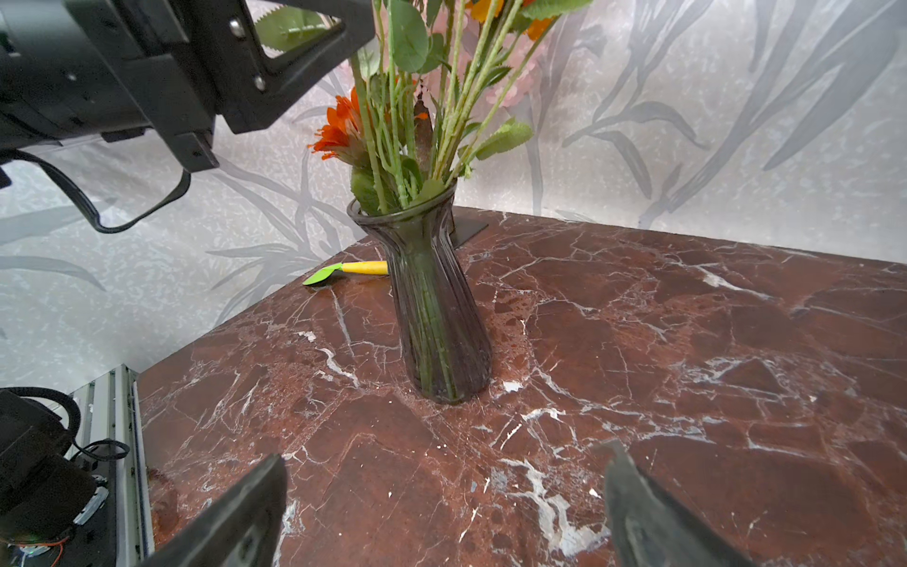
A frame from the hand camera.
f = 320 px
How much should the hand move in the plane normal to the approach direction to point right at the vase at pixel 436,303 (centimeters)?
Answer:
left 1 / down 6
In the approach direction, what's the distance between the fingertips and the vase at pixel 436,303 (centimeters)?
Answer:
19
